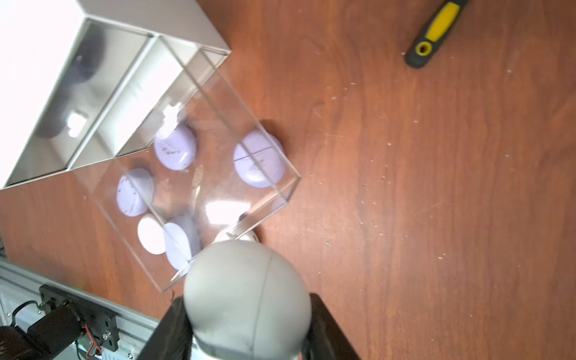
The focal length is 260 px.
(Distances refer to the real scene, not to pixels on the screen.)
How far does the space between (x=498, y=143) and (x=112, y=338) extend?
1.776ft

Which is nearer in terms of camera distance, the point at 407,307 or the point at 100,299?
the point at 407,307

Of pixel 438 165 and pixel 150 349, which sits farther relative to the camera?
pixel 438 165

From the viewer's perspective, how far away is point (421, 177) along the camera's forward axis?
0.738 feet

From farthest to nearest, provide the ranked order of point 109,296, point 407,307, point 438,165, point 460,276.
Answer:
point 109,296 → point 407,307 → point 460,276 → point 438,165

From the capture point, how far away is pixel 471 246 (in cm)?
23.1

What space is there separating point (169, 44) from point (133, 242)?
0.275 m

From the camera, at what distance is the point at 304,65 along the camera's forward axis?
0.222 metres

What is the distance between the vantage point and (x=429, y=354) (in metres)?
0.266

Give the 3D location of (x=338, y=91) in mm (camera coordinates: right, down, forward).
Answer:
(39, -69, 221)

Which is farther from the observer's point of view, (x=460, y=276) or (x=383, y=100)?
(x=460, y=276)

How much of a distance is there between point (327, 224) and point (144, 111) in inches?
7.79

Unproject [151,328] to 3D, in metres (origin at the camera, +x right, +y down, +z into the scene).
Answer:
(-0.206, 0.207, 0.377)

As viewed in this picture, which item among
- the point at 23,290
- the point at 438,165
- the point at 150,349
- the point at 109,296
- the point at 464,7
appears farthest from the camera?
the point at 23,290

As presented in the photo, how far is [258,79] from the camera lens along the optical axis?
0.235 metres

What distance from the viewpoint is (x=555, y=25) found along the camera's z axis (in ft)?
0.595

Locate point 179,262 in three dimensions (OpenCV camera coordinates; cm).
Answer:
(-12.7, 8.8, 29.1)

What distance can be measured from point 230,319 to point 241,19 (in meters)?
0.228

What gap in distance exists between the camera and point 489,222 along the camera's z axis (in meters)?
0.222

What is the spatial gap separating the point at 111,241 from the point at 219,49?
0.310 meters

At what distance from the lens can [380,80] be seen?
212 mm

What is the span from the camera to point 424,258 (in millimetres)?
242

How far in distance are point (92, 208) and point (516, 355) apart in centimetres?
48.1
